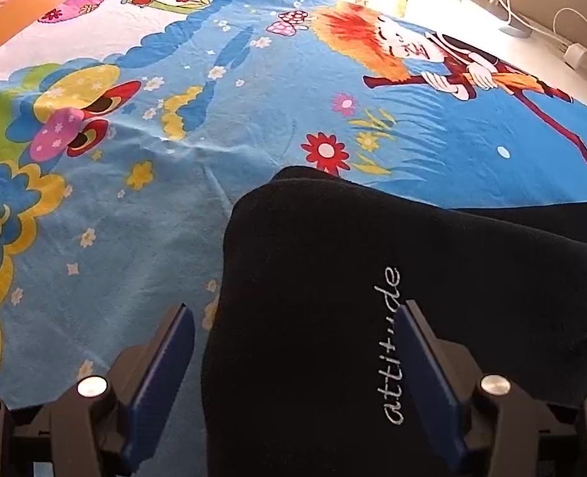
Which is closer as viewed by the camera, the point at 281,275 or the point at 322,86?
the point at 281,275

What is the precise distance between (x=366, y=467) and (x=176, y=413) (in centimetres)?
8.8

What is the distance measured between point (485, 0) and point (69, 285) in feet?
2.438

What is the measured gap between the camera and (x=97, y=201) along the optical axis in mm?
218

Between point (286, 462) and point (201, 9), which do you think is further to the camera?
point (201, 9)

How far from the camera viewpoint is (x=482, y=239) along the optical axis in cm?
17.3

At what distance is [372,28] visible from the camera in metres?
0.358

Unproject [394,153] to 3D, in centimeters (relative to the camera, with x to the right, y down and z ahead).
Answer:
(7.1, -5.9, 26.0)

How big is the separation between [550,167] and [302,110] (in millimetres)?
225

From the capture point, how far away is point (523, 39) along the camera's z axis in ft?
1.704

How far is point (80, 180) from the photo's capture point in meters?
0.226

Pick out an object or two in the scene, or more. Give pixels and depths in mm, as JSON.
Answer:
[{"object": "blue cartoon sheet", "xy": [109, 178], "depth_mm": 229}]

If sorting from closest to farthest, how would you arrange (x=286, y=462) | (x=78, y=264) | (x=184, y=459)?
(x=286, y=462), (x=184, y=459), (x=78, y=264)

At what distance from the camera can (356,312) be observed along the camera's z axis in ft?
0.480

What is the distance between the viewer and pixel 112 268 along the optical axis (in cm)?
19.5

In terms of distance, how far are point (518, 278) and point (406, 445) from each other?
0.322 ft

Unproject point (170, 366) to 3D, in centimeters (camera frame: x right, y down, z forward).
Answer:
(-3.3, 3.4, 9.6)

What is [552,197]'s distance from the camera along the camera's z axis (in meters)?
0.265
